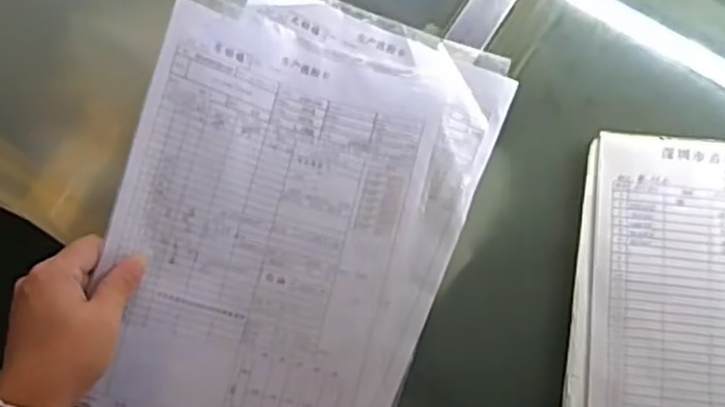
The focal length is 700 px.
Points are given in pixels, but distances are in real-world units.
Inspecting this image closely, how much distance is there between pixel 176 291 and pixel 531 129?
287 mm

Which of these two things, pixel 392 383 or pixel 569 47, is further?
pixel 569 47

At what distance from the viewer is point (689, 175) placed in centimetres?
55.0

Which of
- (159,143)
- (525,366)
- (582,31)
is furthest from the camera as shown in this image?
(582,31)

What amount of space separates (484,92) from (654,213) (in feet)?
0.494

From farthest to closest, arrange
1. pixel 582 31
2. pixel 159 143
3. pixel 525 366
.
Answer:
pixel 582 31 > pixel 525 366 > pixel 159 143

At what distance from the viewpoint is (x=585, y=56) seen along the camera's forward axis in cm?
57.2

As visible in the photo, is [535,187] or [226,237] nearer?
[226,237]

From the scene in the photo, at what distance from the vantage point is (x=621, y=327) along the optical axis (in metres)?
0.520

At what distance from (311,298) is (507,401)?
0.157 meters

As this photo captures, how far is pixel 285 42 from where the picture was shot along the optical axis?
0.523m

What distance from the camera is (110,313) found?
1.368 feet

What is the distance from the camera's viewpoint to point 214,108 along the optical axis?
1.611ft

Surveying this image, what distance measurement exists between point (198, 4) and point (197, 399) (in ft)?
0.895

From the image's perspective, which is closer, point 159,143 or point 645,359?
point 159,143

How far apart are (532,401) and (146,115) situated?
336 mm

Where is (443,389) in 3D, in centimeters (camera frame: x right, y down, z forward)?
(5.6, 13.3, 50.7)

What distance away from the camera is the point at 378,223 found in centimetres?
51.3

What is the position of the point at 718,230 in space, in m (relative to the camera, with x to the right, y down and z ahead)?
(0.255, 0.020, 0.546)

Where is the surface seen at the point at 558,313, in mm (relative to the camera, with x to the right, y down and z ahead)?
(138, 80, 523)

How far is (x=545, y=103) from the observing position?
55.3cm

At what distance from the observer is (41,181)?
1.731ft

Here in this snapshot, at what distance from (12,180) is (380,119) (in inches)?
11.24
